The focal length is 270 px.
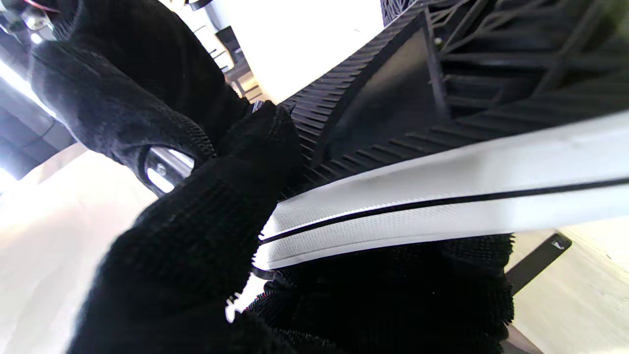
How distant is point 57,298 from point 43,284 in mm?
71

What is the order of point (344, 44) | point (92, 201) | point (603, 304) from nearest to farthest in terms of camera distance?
point (603, 304) < point (344, 44) < point (92, 201)

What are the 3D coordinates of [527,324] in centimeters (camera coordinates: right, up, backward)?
(29.4, -18.2, -35.4)

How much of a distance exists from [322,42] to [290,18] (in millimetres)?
91

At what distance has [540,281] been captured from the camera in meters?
0.292

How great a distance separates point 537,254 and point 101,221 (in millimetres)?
854

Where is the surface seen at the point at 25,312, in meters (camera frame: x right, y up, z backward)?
(-0.629, -0.279, -0.586)

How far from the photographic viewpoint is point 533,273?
228 millimetres

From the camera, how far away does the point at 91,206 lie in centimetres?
72.6

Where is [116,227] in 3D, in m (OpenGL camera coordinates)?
(-0.469, -0.098, -0.656)

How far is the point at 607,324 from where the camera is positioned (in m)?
0.245

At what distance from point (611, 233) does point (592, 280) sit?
6.2 centimetres

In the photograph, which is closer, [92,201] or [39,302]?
[39,302]

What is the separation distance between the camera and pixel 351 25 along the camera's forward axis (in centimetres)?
32.9

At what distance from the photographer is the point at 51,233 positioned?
702mm

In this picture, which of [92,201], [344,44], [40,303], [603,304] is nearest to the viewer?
[603,304]

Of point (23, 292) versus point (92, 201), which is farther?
point (92, 201)

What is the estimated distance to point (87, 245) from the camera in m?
0.648

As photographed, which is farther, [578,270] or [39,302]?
[39,302]

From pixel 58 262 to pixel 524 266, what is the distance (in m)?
0.896

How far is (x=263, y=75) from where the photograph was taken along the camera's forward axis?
818 millimetres

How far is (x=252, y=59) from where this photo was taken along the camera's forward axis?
2.685ft

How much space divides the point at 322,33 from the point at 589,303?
44.4 cm
